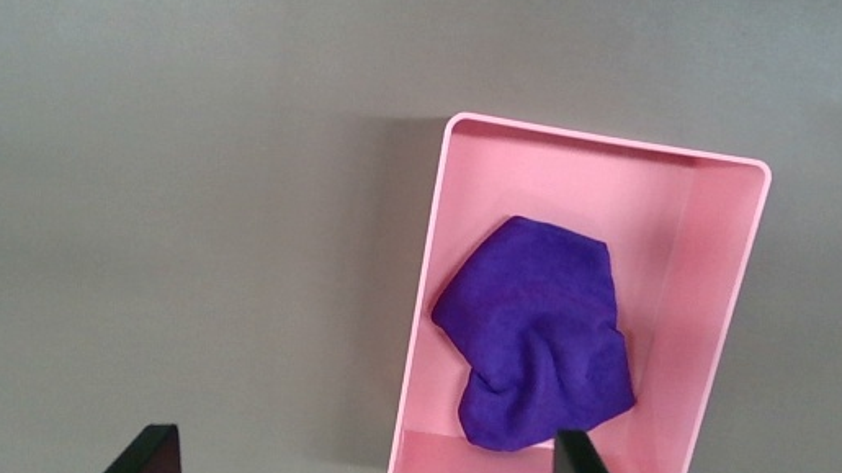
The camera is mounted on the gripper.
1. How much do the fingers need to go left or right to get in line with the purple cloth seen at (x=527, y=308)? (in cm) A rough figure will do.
11cm to the right.
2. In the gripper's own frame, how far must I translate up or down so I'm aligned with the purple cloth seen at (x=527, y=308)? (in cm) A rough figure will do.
7cm down.
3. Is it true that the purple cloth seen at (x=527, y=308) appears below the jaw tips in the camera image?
No.
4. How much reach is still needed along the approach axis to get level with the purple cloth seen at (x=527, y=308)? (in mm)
389mm.
